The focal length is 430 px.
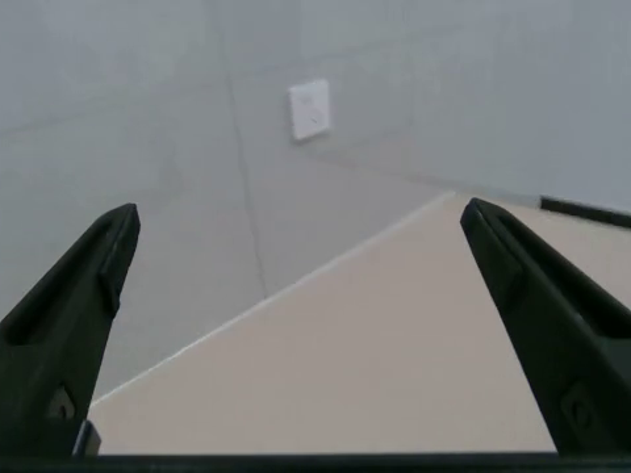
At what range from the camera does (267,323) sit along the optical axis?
2.509ft

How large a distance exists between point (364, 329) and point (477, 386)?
198mm

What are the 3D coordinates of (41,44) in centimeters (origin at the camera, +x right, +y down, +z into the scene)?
(-30.1, -21.2, 44.4)

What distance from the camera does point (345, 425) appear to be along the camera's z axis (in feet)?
1.875

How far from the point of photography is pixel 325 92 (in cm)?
77.5

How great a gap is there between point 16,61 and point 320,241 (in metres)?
0.582

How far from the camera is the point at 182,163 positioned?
608mm

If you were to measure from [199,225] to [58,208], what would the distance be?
0.205 meters

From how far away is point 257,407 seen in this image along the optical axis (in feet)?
1.971

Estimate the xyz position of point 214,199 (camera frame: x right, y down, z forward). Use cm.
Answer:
(-15.8, -5.9, 66.2)

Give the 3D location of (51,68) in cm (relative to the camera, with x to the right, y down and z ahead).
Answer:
(-29.8, -19.0, 45.9)

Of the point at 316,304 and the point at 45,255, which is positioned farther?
the point at 316,304

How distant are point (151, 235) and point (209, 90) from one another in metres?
0.227

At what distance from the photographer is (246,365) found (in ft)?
2.230

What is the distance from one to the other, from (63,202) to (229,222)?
0.257m

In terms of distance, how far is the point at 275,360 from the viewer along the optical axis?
69.0 cm

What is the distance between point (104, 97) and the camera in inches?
19.99

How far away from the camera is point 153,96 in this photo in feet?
1.809

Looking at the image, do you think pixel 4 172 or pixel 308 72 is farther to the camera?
pixel 308 72

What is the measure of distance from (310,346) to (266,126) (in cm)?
37.1
